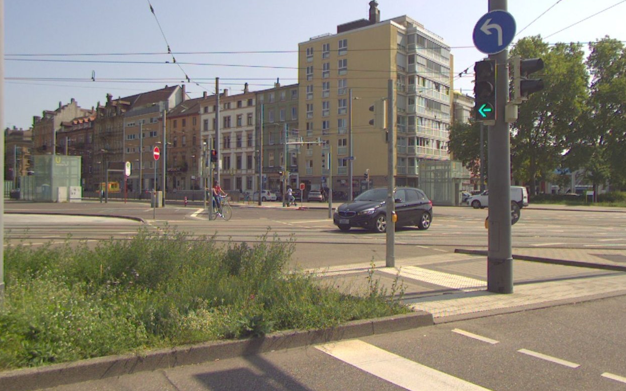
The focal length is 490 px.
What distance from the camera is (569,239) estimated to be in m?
14.2

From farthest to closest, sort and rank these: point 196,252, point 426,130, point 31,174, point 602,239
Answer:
point 426,130
point 31,174
point 602,239
point 196,252

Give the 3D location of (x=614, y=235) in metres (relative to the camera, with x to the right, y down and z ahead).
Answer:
(9.09, 1.15, 15.68)

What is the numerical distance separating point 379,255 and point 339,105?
60.6 m

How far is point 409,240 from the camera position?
13.7m

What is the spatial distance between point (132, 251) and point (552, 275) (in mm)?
6557

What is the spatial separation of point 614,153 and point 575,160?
396 cm

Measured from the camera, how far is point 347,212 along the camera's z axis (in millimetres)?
17297

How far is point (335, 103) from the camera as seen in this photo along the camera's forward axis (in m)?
70.0

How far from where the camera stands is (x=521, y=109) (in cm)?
6041

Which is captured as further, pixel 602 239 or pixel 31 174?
pixel 31 174

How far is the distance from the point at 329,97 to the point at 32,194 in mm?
41056

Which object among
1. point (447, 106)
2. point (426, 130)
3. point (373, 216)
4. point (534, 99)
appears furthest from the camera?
point (447, 106)

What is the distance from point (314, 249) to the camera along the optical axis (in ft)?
38.0

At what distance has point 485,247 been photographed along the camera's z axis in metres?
7.24

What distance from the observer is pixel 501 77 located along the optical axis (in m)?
7.07

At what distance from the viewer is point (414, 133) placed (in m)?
68.0

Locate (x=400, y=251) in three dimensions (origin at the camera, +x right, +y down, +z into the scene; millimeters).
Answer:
(2015, 1235, 11649)

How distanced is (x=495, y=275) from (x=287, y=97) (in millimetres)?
70341

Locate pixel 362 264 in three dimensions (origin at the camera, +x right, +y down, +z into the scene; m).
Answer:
(0.91, 1.24, 9.36)

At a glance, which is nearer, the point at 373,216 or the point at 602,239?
the point at 602,239

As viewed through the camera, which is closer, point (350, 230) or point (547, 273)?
point (547, 273)

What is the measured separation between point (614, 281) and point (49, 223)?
17.3 meters
